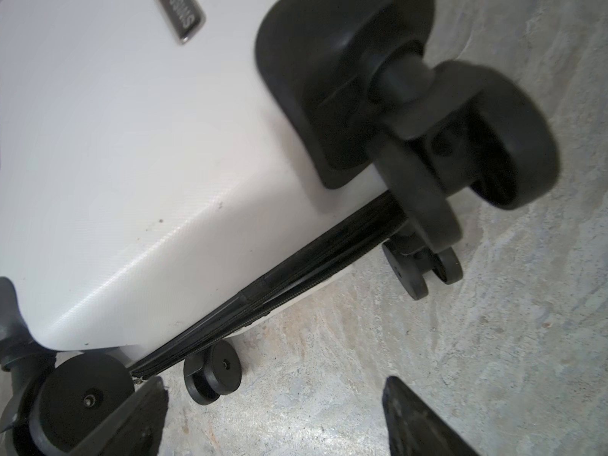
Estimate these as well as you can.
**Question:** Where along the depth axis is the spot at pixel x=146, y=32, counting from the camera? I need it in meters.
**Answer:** 0.124 meters

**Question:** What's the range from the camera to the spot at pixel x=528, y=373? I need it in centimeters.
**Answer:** 24.4 centimeters

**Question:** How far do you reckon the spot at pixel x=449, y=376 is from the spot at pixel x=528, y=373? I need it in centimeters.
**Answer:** 5.9 centimeters

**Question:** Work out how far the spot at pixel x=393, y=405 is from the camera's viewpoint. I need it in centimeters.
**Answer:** 8.8 centimeters

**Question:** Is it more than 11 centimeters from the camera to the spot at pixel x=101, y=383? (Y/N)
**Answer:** Y

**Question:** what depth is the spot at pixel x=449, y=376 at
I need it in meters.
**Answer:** 0.256 meters

